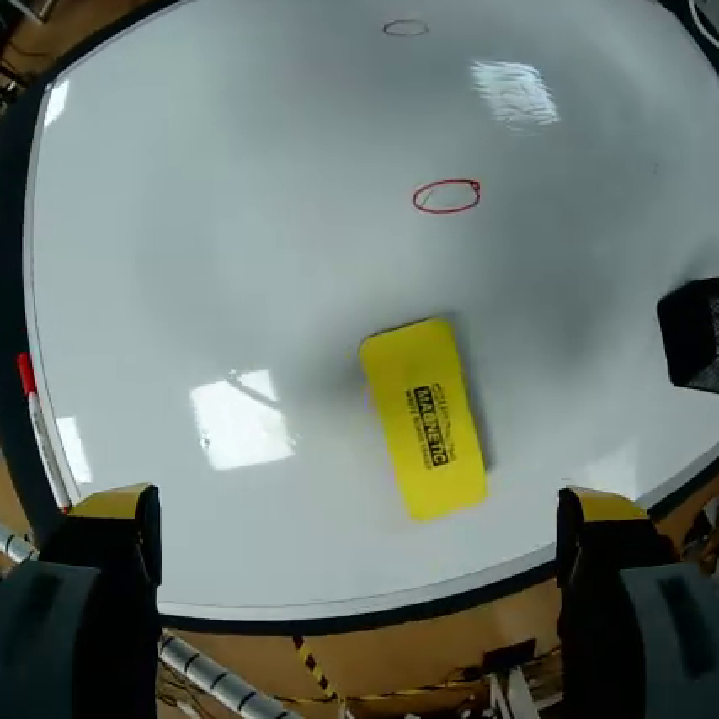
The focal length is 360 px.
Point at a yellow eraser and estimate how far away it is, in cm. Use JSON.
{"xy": [411, 364], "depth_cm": 18.1}
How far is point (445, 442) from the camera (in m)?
0.180
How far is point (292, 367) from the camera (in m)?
0.209
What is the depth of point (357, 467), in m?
0.208
